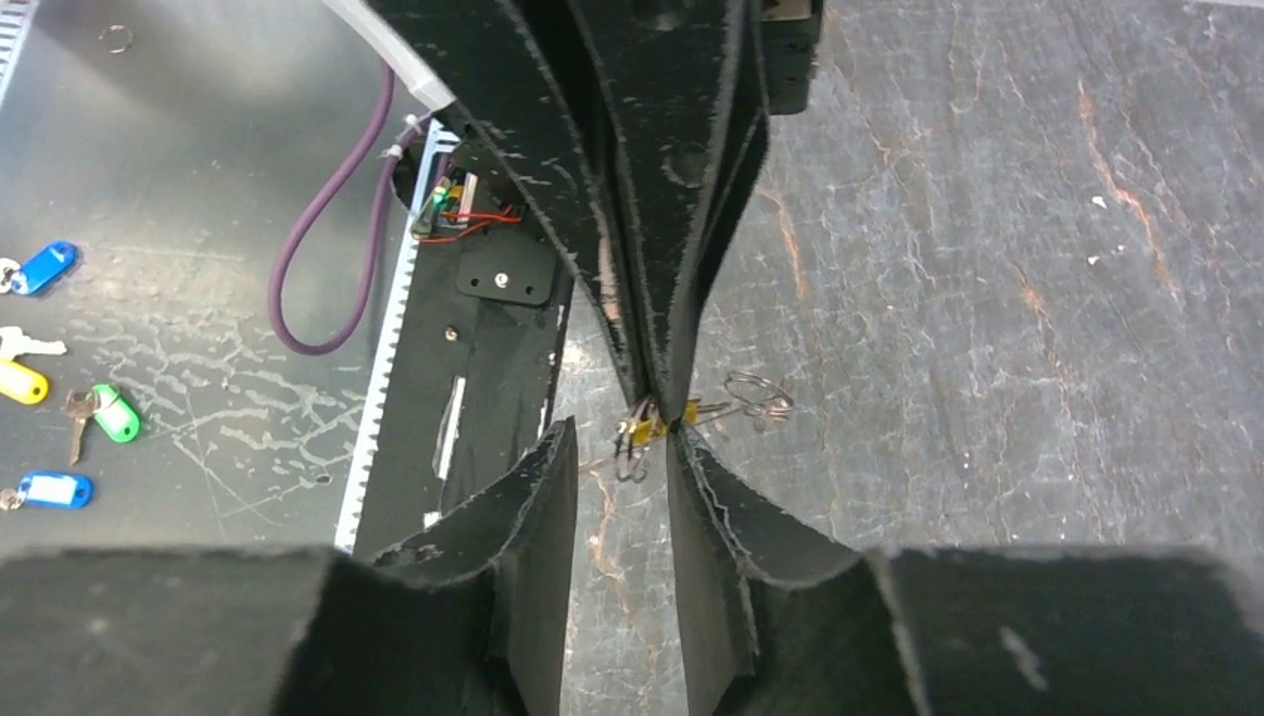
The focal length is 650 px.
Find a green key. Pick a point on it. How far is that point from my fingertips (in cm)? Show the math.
Where the fingertips would meet: pixel (621, 432), depth: about 15.0 cm
Green key: pixel (117, 416), depth: about 44.4 cm
Forward = object depth - fingertip depth = 44.4 - 15.0 = 29.4 cm
Right of the fingertips: about -35.4 cm
Down from the fingertips: about 2.3 cm
Straight-line distance = sqrt(forward^2 + right^2 + down^2) = sqrt(29.4^2 + (-35.4)^2 + 2.3^2) = 46.1 cm
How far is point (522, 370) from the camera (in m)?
0.456
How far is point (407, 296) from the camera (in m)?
0.465
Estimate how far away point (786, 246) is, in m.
0.474
